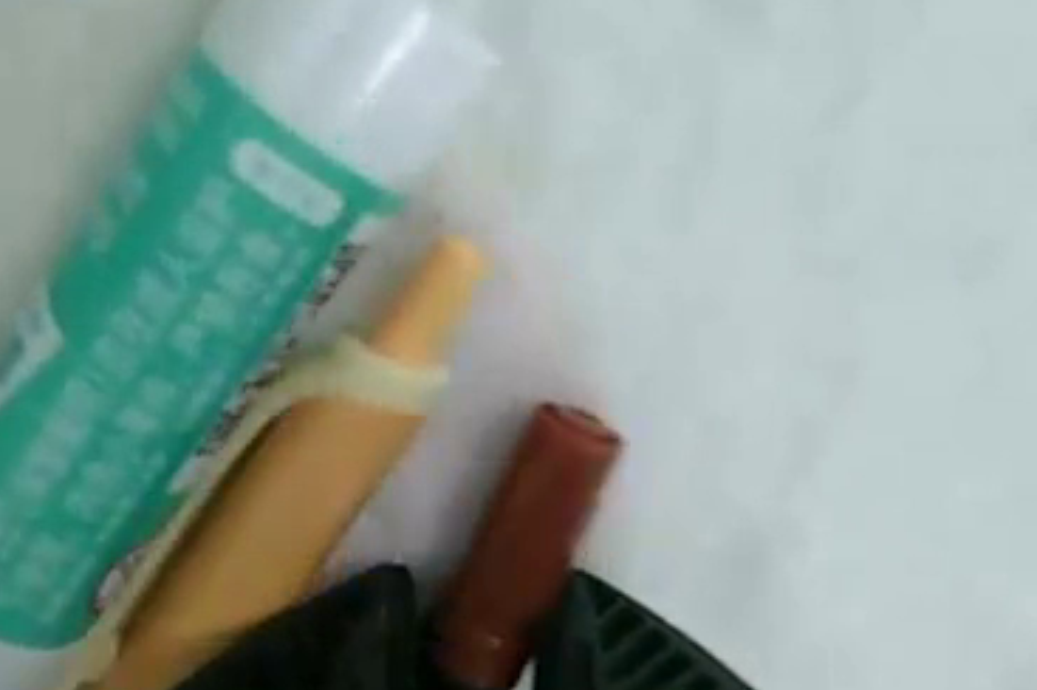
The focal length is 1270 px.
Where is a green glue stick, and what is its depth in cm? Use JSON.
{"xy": [162, 360], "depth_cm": 9.9}
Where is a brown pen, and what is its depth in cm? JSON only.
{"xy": [515, 530], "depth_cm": 12.7}
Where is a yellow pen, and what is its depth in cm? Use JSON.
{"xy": [303, 501], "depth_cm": 11.6}
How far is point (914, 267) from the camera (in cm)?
12.0
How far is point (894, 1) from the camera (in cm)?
11.2
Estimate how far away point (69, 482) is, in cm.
10.2
